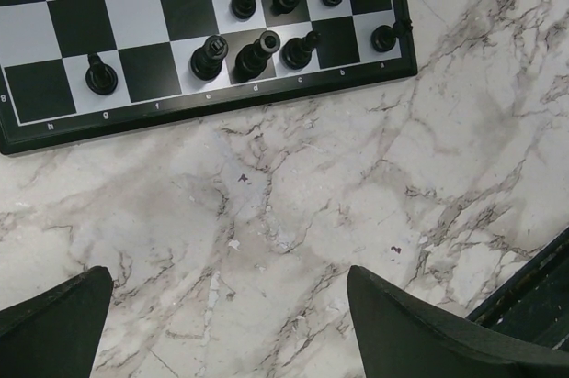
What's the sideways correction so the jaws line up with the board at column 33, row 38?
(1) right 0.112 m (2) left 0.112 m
(2) left 0.112 m
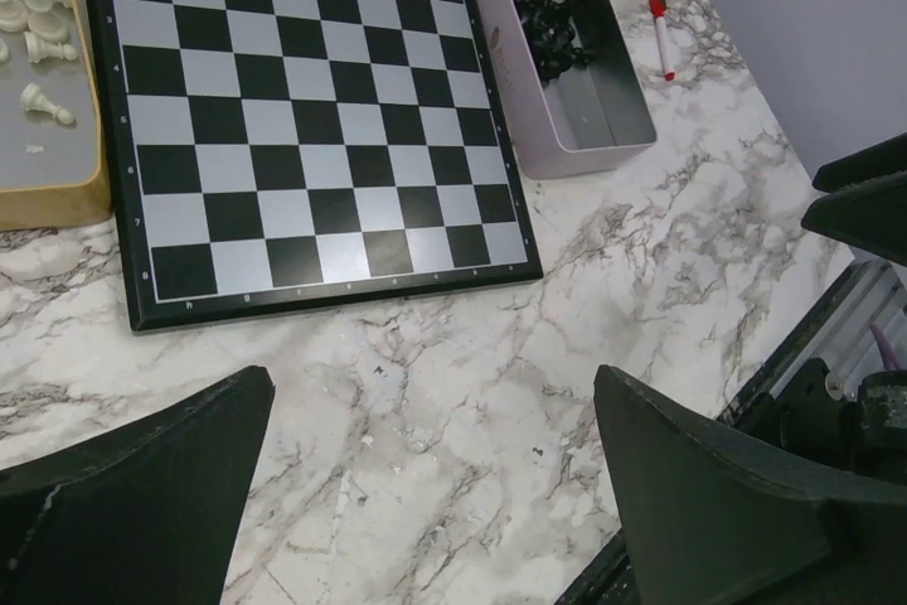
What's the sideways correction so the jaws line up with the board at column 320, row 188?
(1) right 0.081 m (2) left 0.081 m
(2) left 0.081 m
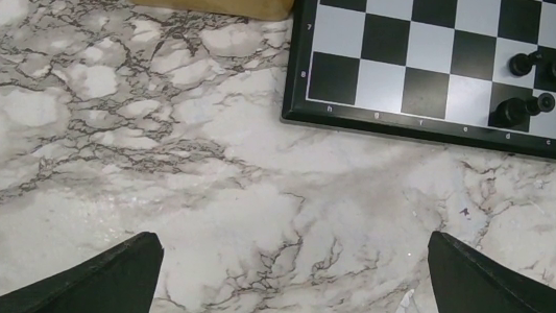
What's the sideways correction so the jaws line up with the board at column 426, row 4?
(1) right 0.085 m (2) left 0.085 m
(1) right 0.085 m
